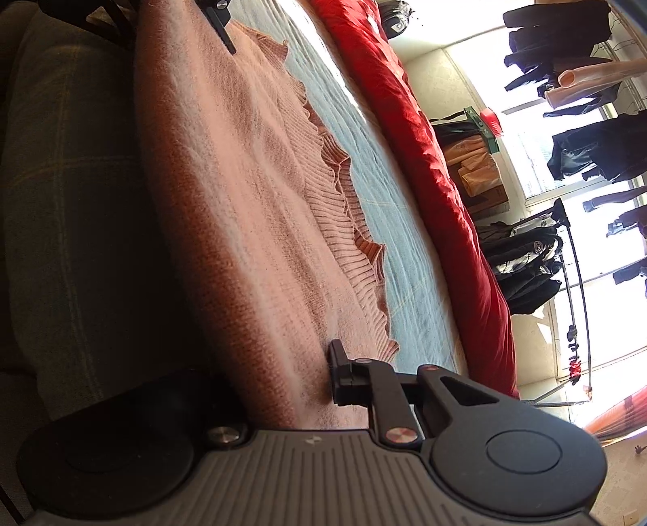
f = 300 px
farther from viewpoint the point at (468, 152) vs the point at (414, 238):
The point at (468, 152)
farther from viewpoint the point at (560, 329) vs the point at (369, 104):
The point at (560, 329)
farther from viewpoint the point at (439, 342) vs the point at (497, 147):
The point at (497, 147)
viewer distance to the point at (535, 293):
1.67 m
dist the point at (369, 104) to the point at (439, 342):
0.65 m
